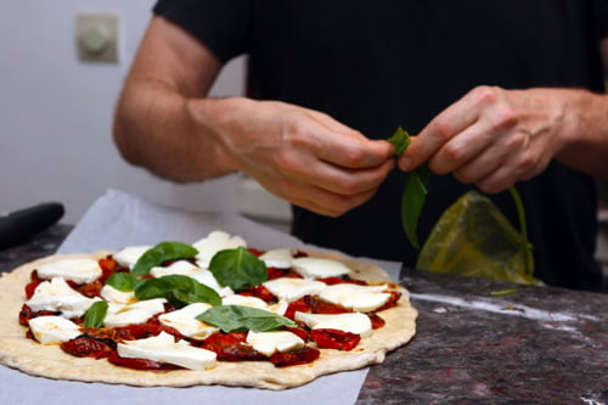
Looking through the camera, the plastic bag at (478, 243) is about 120 centimetres away.
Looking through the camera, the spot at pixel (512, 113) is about 109 centimetres away.
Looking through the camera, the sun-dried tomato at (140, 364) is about 92 centimetres away.
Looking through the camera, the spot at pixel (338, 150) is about 106 centimetres away.
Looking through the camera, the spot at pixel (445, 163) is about 108 centimetres away.
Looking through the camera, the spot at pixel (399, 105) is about 134 centimetres away.
